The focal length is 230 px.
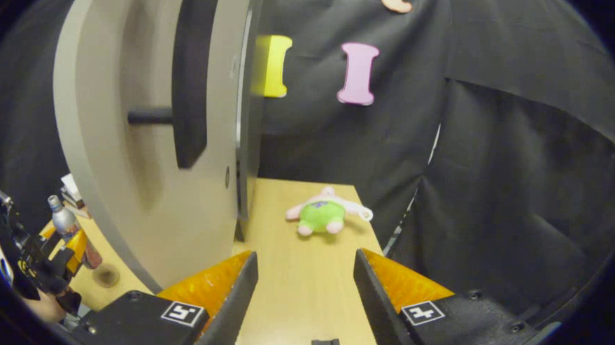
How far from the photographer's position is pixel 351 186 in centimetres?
89.6

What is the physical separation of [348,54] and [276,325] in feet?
3.31

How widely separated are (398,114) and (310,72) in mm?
418

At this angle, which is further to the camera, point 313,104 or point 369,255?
point 313,104

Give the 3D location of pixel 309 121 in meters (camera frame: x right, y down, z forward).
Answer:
(0.009, -0.230, 0.876)

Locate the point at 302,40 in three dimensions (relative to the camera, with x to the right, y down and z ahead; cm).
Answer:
(-1.5, -59.1, 74.1)

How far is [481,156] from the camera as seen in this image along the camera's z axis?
0.69m

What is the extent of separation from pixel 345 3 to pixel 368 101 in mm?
517

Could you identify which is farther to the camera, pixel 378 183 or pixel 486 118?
pixel 378 183

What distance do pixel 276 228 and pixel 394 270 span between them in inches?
22.39

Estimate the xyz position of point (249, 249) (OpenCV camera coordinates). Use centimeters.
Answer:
(-15.6, 23.9, 56.0)

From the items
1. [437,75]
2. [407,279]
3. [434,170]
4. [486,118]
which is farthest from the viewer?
[434,170]

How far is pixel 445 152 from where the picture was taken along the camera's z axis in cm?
86.0

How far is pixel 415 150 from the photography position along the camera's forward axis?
0.93m

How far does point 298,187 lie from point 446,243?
756mm

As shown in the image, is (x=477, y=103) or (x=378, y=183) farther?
(x=378, y=183)

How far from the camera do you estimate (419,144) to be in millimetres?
922

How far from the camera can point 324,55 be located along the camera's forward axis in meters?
0.77

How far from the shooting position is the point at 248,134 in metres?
0.41

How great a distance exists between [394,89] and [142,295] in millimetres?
987

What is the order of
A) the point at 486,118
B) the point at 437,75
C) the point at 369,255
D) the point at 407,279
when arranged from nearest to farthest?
the point at 407,279 → the point at 369,255 → the point at 486,118 → the point at 437,75

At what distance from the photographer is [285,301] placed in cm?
42.5

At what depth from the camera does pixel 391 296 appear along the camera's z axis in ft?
0.29
